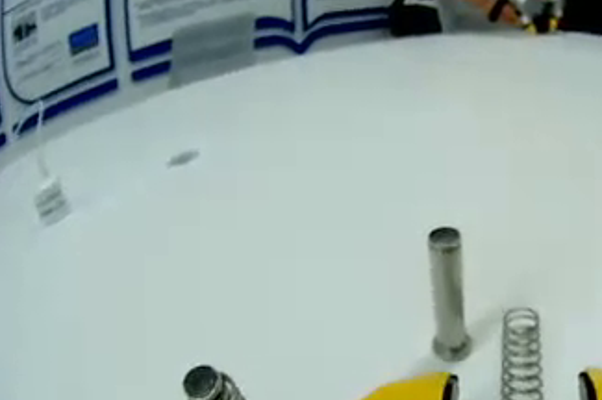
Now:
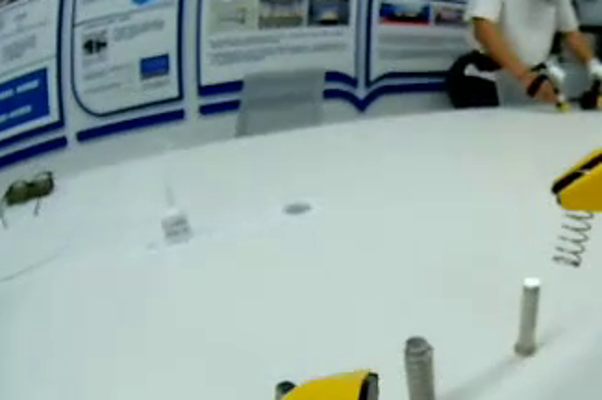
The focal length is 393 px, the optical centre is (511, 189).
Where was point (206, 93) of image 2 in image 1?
[137, 58]
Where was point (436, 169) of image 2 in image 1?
[357, 95]
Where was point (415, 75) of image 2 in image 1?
[356, 13]
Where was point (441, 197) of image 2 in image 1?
[357, 124]
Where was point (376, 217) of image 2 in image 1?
[271, 157]
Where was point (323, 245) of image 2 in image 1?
[198, 201]
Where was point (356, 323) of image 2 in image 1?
[208, 313]
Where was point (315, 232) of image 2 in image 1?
[195, 185]
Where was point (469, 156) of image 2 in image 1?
[400, 79]
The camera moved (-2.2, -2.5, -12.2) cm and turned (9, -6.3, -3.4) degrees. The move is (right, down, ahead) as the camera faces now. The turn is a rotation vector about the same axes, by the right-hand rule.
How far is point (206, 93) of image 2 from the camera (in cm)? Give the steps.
In image 1: (137, 58)
Lens distortion: too large to triangulate
Depth ≈ 153.8 cm
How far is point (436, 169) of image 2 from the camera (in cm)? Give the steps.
In image 1: (357, 95)
Lens distortion: too large to triangulate
Depth ≈ 66.8 cm
